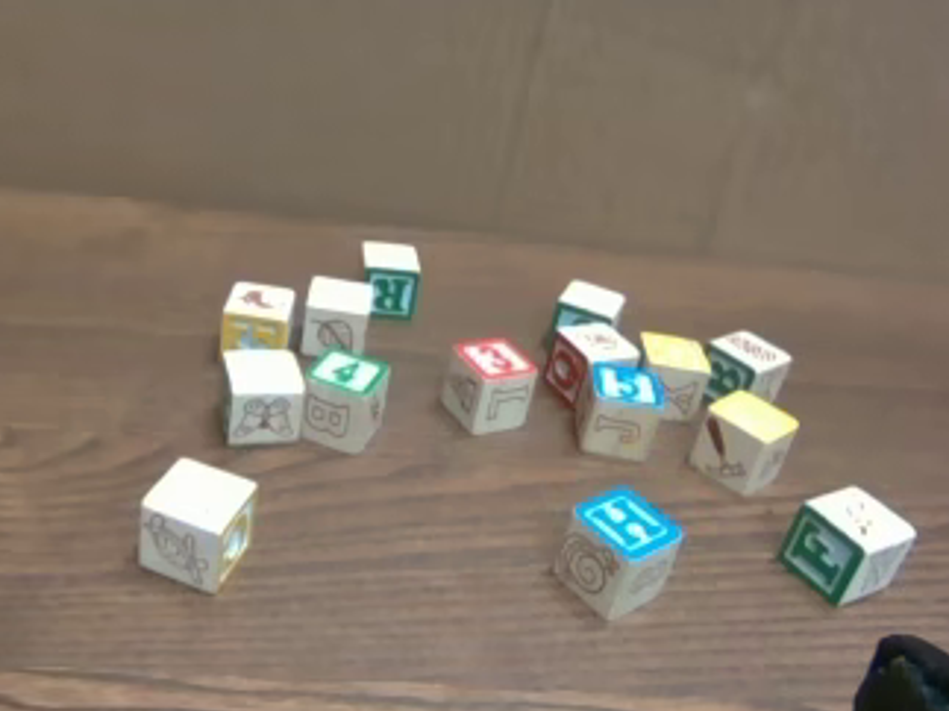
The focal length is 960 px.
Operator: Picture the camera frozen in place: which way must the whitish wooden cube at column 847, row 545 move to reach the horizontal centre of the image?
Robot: left
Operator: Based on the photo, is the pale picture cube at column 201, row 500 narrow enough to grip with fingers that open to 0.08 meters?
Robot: yep
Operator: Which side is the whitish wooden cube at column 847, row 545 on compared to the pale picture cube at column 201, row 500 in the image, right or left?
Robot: right
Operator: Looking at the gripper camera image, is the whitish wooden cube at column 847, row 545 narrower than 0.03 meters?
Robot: nope
